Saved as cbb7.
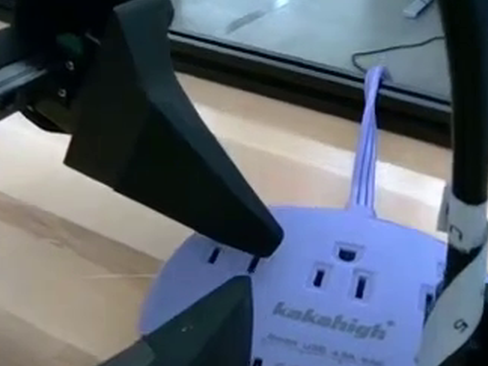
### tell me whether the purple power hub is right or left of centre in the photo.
right

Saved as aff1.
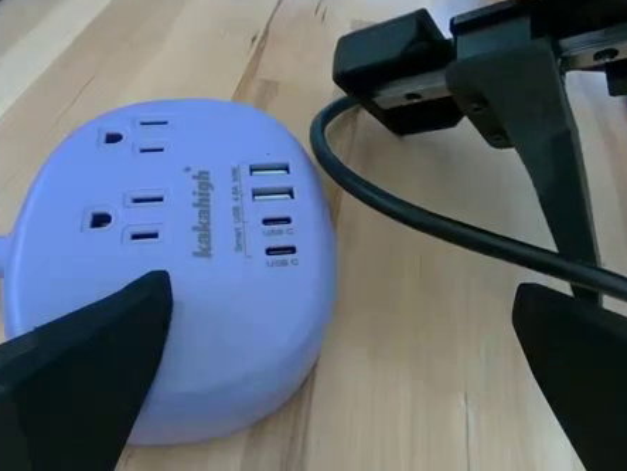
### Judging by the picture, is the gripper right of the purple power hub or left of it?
right

